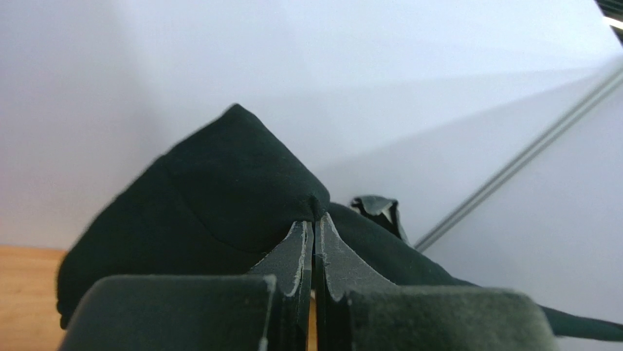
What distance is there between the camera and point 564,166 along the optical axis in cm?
76.2

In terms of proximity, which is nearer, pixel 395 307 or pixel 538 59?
pixel 395 307

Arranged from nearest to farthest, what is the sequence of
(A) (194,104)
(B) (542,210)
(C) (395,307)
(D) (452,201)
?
(C) (395,307) → (A) (194,104) → (B) (542,210) → (D) (452,201)

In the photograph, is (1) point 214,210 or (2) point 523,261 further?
(2) point 523,261

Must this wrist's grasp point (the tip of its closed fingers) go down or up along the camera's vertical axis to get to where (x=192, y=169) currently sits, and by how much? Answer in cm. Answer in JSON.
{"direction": "up", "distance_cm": 2.4}

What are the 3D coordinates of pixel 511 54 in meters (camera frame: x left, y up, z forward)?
(-0.387, 0.245, 0.617)

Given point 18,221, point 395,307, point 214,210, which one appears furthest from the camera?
point 18,221

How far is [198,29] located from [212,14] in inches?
1.07

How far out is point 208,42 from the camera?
0.449m

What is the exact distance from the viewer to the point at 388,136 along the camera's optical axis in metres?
0.683

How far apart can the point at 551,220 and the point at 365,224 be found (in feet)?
2.676

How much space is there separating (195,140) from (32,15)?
37.0 centimetres

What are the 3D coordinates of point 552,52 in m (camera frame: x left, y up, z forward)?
(-0.488, 0.259, 0.645)

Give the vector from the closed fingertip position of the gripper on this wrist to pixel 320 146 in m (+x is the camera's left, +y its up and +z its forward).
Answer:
(-0.011, 0.085, 0.498)

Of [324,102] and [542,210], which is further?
[542,210]

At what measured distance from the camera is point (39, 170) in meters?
0.511

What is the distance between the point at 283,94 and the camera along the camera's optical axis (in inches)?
21.32

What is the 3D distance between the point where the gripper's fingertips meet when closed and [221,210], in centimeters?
5.0

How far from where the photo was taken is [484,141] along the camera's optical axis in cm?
78.9

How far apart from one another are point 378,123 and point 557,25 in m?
0.382

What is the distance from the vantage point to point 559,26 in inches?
23.67

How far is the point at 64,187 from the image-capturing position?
1.791ft

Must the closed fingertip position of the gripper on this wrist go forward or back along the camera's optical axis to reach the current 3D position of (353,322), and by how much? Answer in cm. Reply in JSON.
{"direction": "back", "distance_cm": 11.8}

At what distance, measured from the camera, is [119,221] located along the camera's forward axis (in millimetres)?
171

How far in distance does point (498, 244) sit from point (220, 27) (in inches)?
33.22

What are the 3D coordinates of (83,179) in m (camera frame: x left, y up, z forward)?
(0.405, -0.002, 0.545)

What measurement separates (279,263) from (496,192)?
93.5cm
